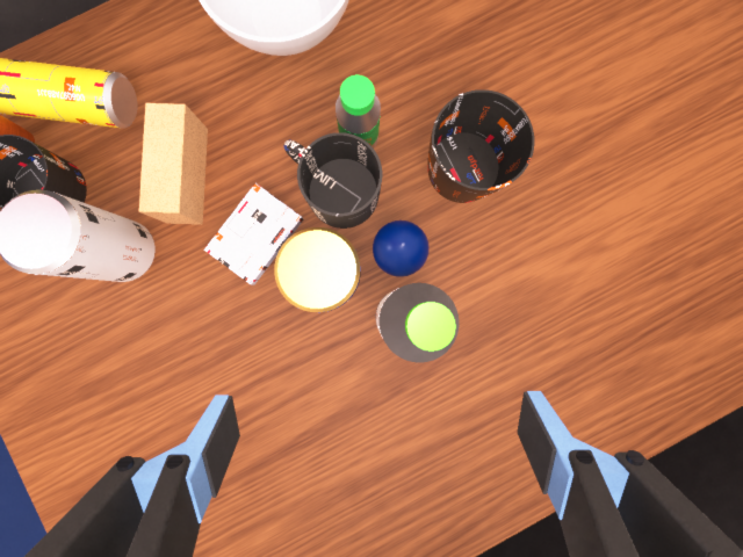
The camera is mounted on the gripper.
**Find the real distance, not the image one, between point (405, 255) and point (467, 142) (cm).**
15

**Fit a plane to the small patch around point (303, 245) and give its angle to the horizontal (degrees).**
0

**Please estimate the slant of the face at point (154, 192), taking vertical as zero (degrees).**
90

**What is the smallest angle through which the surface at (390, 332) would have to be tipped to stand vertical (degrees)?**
25

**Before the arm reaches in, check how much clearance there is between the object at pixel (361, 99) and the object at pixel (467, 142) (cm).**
5

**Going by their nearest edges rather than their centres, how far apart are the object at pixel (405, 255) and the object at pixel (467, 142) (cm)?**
4

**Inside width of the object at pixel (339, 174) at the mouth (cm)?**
7

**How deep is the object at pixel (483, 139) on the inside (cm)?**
7

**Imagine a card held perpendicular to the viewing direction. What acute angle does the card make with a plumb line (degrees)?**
86

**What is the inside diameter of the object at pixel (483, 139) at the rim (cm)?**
9

